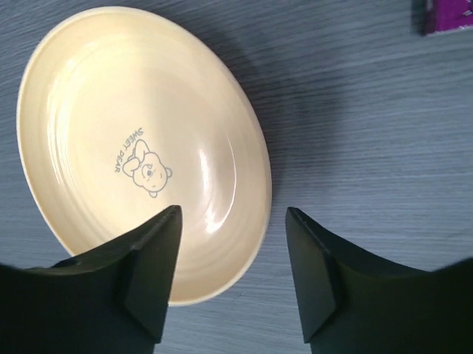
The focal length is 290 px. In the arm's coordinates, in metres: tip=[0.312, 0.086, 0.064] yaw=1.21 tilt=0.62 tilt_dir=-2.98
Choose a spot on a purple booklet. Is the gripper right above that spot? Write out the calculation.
Purple booklet: at (447, 15)
Where the gripper would land: (248, 191)
Gap right in the image ≈ 0.083 m
Gap up in the image ≈ 0.090 m
Image right, in the arm's axes = (cos(yaw), sin(yaw)) = (cos(1.21), sin(1.21)) = (0.353, 0.936)
Image up, in the arm's axes = (-sin(yaw), cos(yaw)) = (-0.936, 0.353)
Move = gap right × image right + gap up × image up = 0.083 × (0.353, 0.936) + 0.090 × (-0.936, 0.353) = (-0.055, 0.109) m
Goal = tip + move = (0.312, 0.086) + (-0.055, 0.109) = (0.257, 0.195) m
Length of the move = √((-0.055)² + 0.109²) = 0.122 m
Lined up (within 0.02 m)? 0.122 ≥ 0.02, so no
